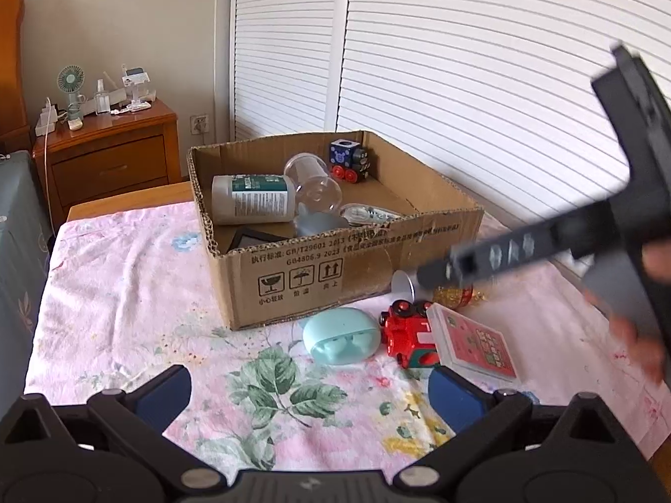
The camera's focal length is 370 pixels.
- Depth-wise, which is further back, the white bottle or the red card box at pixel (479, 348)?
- the white bottle
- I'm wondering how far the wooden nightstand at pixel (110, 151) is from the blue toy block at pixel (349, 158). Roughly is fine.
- It's about 874 mm.
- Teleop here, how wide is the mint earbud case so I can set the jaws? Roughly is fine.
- About 59 mm, judging by the image.
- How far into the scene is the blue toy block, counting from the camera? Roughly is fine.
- 470 mm or so.
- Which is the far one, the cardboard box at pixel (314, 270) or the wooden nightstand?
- I'd go with the wooden nightstand.
